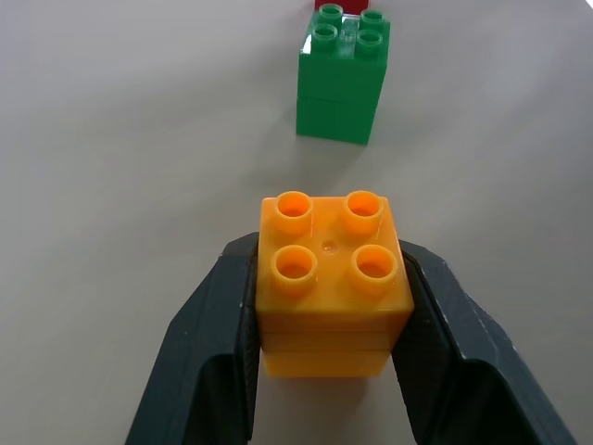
Question: Is the orange-yellow cube located at <330, 282> narrow enough for gripper fingers that max out at 1.6 cm? Return JSON.
Answer: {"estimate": false}

Question: In camera depth, does carrying the green cube located at <342, 82> to the orange-yellow cube located at <330, 282> take it farther from the lens or closer to the lens? Return JSON.
Answer: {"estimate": "closer"}

Question: To reach the orange-yellow cube located at <330, 282> in this image, which way should the green cube located at <342, 82> go vertically? Return JSON.
Answer: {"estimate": "down"}

